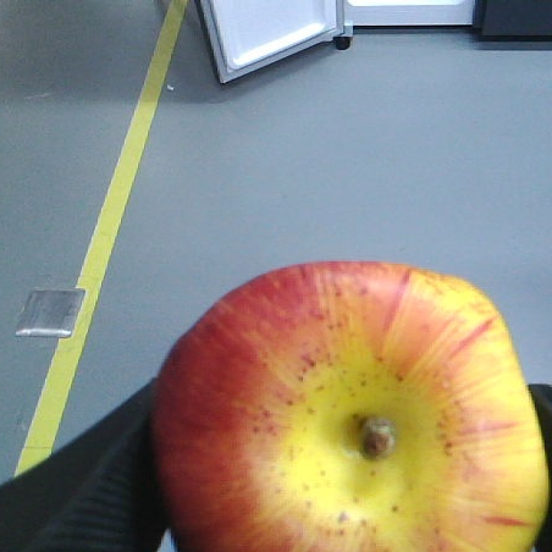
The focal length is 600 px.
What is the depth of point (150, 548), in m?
0.111
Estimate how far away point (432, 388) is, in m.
0.104
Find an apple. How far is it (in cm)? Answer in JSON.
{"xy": [347, 436], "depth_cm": 10.3}
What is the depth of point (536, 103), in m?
1.587
